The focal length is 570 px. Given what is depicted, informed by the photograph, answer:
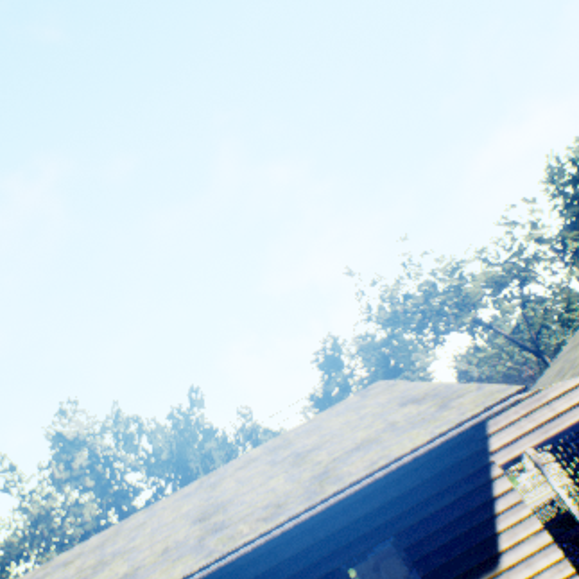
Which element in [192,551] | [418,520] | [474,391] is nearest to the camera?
[192,551]

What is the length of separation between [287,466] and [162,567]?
3334 mm

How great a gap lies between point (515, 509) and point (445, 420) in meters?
1.89

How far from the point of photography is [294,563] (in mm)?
9376

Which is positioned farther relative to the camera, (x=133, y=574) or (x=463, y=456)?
(x=463, y=456)

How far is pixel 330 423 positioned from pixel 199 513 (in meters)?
3.81

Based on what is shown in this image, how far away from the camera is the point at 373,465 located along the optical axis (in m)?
8.95

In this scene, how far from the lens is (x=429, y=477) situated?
9.99 meters

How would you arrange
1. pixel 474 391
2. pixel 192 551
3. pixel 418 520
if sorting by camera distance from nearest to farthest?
pixel 192 551 < pixel 418 520 < pixel 474 391

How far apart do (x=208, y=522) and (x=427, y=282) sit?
39.4 meters

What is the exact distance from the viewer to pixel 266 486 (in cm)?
1077

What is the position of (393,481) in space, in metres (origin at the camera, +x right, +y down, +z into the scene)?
(1.64, 3.24, 9.95)

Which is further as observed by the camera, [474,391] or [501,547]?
[474,391]

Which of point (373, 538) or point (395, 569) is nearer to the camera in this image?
point (373, 538)

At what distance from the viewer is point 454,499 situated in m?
9.85

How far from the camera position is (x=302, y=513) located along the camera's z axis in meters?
8.52

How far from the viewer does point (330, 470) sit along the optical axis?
32.1 feet

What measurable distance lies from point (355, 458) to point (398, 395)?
11.4ft

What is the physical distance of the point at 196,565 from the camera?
825 cm

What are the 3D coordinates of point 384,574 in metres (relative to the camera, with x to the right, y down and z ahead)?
(2.75, 8.87, 18.34)

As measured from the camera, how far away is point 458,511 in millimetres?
9769

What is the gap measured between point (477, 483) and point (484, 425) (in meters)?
0.97

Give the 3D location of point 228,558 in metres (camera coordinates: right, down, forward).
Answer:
(-0.95, 3.93, 8.27)
